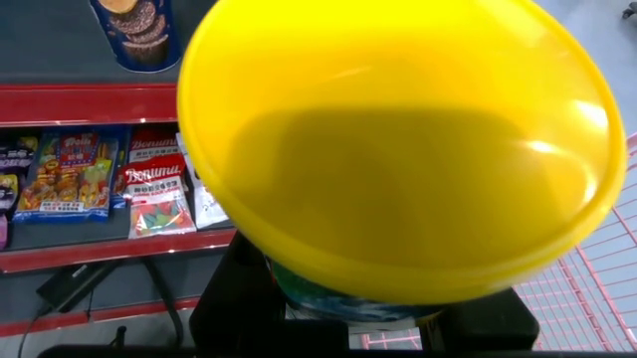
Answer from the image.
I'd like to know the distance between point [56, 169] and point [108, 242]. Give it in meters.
0.189 meters
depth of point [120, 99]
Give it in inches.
13.5 inches
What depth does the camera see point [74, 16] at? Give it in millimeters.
364 millimeters
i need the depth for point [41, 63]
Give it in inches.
12.8 inches
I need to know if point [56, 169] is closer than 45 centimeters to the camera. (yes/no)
No
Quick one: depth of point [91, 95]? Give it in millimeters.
334 millimeters
